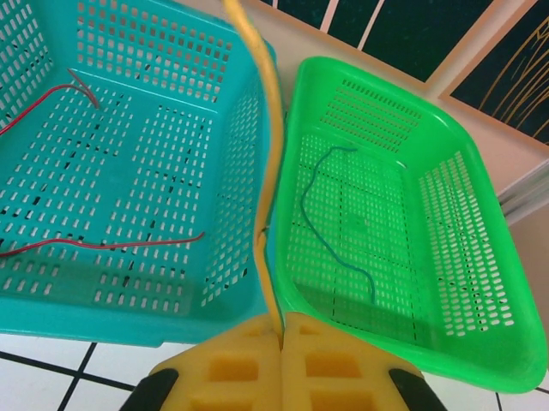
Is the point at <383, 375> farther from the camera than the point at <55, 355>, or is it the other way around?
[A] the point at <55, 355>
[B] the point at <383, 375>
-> A
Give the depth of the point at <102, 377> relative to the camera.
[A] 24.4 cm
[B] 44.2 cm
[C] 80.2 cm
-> A
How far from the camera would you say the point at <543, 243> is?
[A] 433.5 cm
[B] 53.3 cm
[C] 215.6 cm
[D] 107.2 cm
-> B
